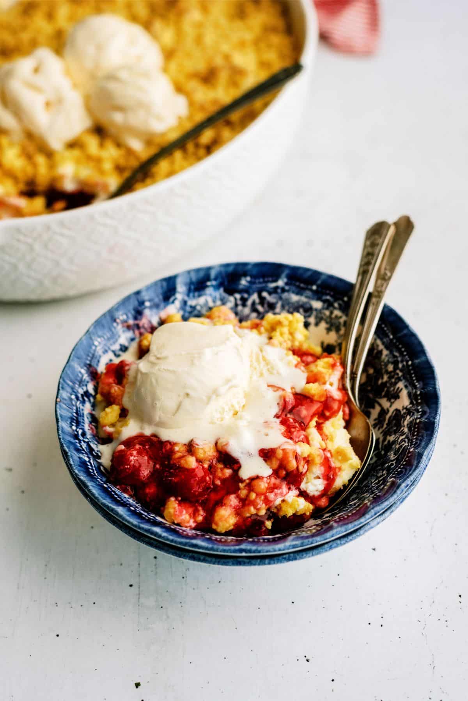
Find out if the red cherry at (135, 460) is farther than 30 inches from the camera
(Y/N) N
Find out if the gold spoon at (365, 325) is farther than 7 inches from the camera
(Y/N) Y
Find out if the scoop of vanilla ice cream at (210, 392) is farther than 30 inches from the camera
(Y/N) N
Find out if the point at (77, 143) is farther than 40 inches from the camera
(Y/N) N
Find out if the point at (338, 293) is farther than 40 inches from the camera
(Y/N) N
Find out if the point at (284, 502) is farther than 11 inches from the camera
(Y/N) Y
